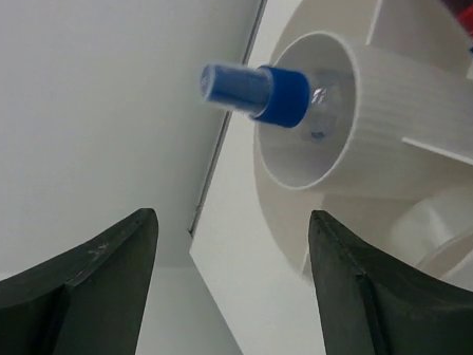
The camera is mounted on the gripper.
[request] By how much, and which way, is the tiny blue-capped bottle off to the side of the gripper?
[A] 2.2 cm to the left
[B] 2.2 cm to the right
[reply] B
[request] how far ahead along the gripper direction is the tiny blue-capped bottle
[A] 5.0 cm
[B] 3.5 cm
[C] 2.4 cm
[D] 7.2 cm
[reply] B
